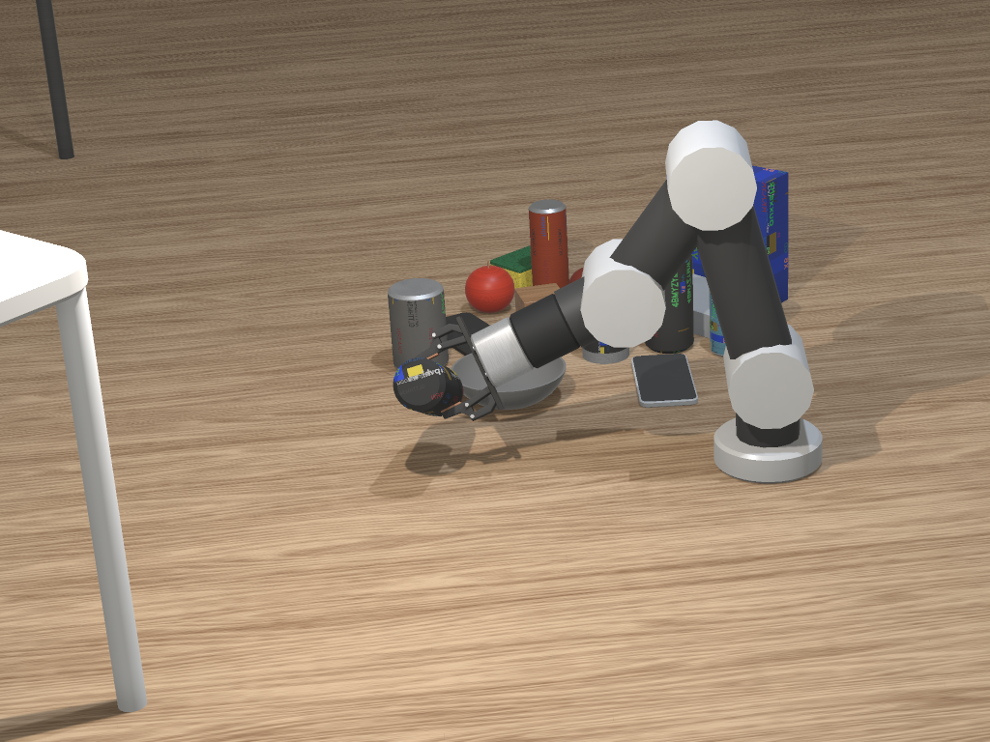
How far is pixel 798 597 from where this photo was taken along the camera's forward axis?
201.1cm

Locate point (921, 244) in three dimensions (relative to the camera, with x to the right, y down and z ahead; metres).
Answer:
(0.638, -0.188, 2.942)

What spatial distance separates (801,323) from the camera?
2.69 meters

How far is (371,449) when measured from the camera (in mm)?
2393

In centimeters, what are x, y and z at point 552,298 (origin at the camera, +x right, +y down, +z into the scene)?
(6.6, -8.3, 225.1)

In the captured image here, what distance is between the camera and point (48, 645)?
2.01 meters

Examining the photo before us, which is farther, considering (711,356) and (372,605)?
(711,356)

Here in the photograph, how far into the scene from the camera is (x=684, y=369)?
2.54 m

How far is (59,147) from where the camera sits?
360.7 cm

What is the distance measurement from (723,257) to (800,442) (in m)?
0.25

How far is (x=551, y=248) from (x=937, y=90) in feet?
4.05

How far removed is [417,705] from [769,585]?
1.338 ft

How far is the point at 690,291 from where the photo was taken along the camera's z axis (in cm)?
259.1

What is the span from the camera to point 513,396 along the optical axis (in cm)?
243.0

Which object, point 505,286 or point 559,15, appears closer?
point 505,286

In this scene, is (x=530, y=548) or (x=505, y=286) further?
(x=505, y=286)

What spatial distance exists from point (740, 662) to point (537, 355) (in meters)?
0.49

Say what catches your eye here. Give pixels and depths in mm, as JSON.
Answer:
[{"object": "phone", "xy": [663, 381], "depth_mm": 2513}]
